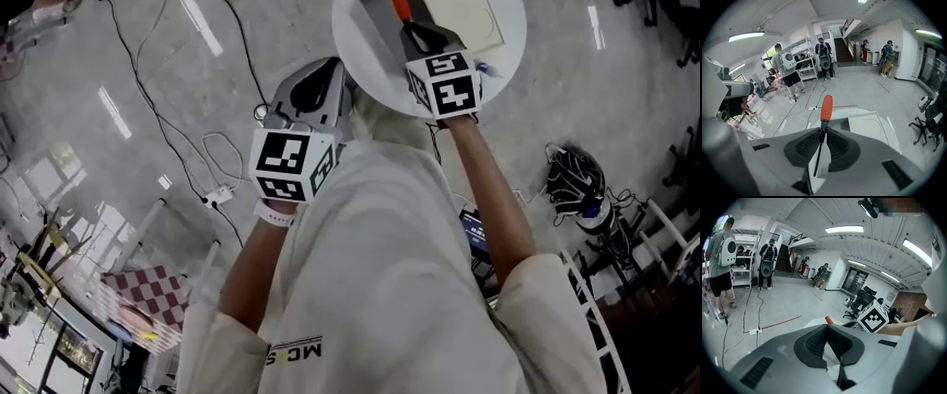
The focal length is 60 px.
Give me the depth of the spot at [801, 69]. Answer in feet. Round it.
The camera is 8 ft from the spot at [801, 69].
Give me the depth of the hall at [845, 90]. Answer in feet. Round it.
The camera is 5 ft from the hall at [845, 90].
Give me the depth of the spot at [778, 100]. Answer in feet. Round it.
The camera is 6 ft from the spot at [778, 100].
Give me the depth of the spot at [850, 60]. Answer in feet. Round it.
The camera is 12 ft from the spot at [850, 60].
